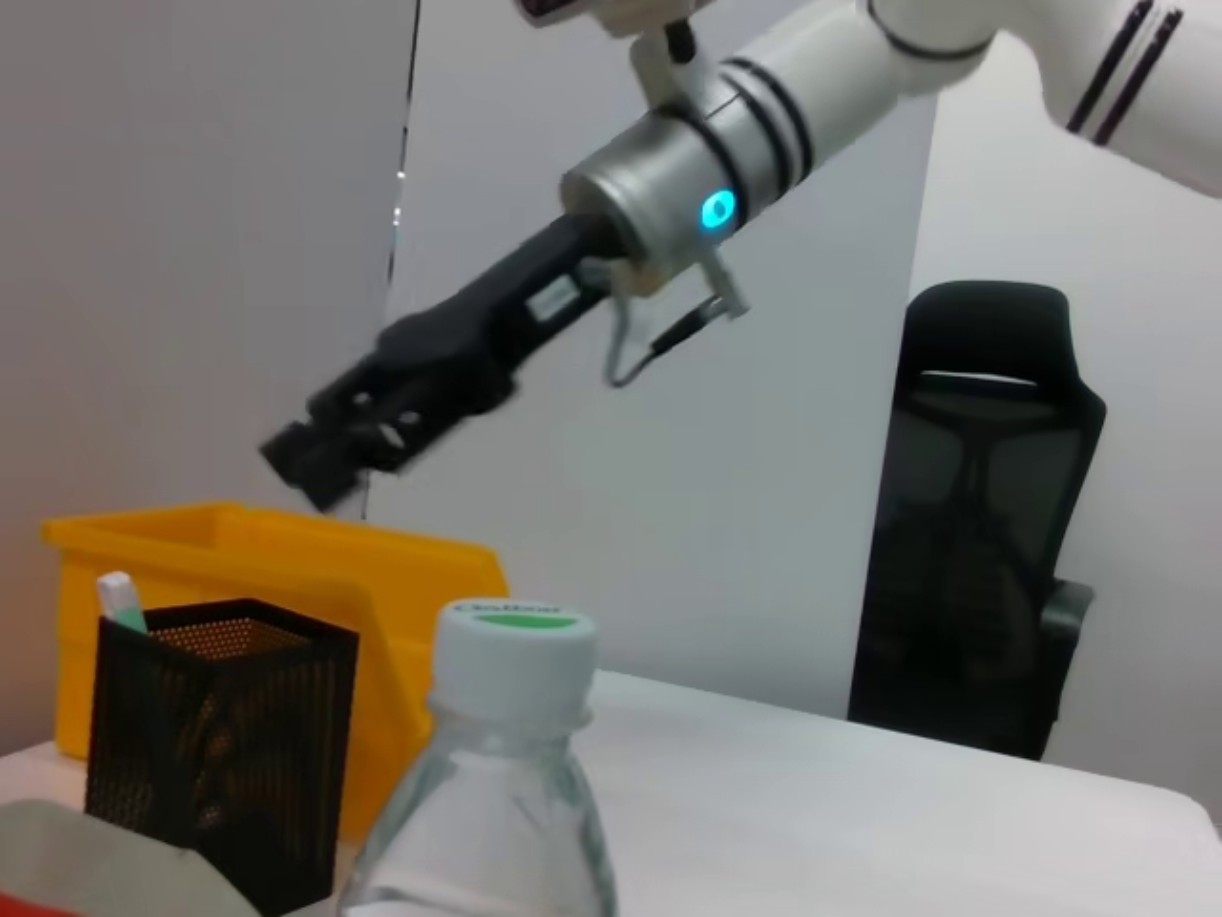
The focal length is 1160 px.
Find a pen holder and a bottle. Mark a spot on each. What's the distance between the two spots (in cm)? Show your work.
Pen holder: at (218, 740), depth ≈ 42.0 cm
Bottle: at (489, 831), depth ≈ 21.0 cm
Gap across the image ≈ 12.1 cm
Depth gap = 42.0 − 21.0 = 21.0 cm
Total distance = √(gap across the image² + depth gap²) = √(12.1² + 21.0²) = 24.2 cm
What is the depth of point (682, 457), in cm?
88.1
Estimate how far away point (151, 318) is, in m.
0.68
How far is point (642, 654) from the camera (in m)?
0.90
